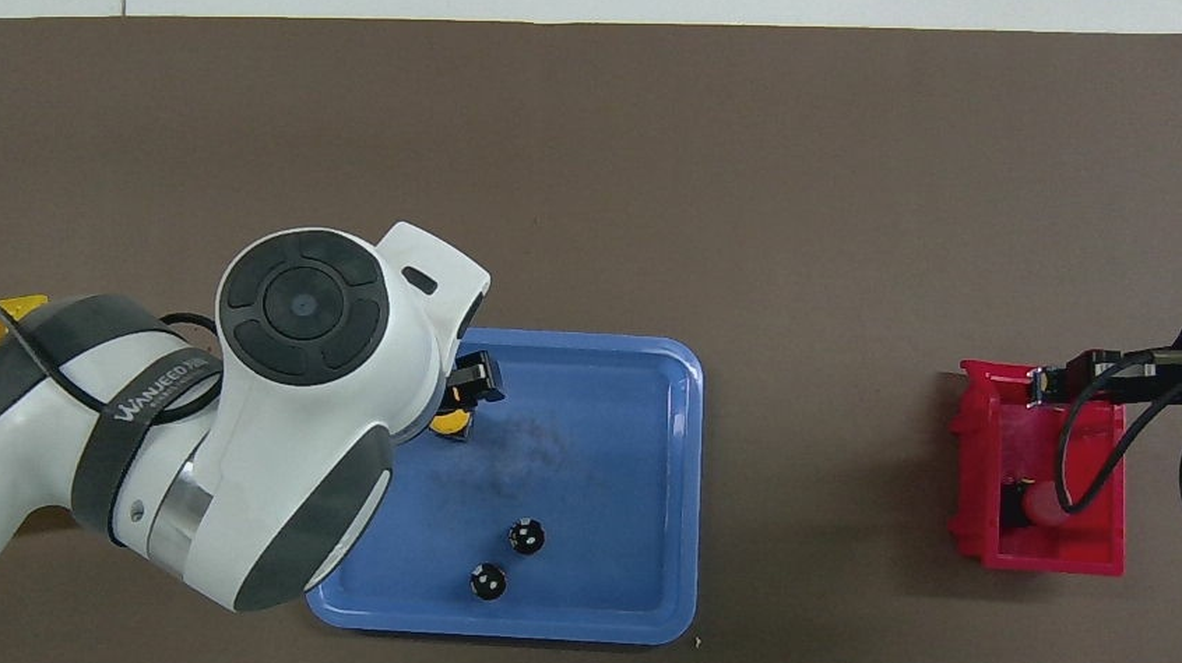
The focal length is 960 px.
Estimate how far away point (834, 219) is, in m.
0.879
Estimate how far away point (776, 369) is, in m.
0.863
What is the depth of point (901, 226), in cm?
88.0
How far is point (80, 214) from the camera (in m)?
0.878
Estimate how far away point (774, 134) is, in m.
0.887
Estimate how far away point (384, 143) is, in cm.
88.8
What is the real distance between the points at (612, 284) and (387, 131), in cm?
25.2
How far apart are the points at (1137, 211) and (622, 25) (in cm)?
50.5
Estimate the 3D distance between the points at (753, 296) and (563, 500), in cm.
25.6
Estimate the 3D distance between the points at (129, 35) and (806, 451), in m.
0.731
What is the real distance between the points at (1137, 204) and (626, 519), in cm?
55.5
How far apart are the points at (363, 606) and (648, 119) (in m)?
0.511
